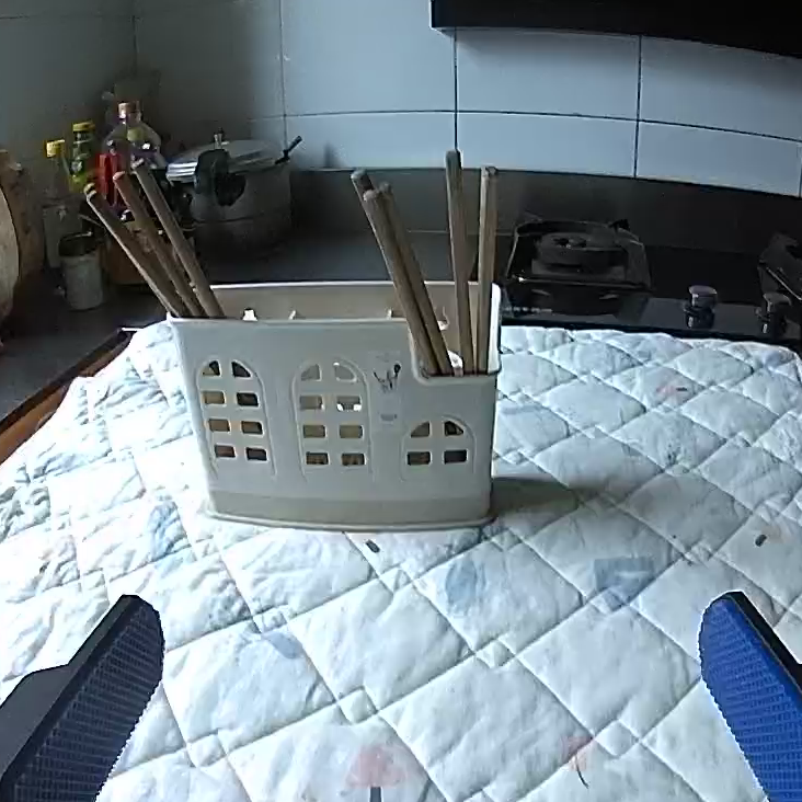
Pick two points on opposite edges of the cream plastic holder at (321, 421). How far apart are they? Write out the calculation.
Actual size ≈ 18.4 cm
Edges: (190, 407), (494, 407)
Apparent size = 494 − 190 = 304 px
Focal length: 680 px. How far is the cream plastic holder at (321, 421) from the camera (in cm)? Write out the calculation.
Depth = focal length × actual size ÷ apparent size = 680 × 18.4 ÷ 304 = 41.2 cm
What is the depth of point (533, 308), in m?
0.855
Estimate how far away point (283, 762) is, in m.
0.271
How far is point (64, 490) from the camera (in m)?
0.464
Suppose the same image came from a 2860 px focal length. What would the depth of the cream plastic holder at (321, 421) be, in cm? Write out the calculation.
Depth = focal length × actual size ÷ apparent size = 2860 × 18.4 ÷ 304 = 173.1 cm
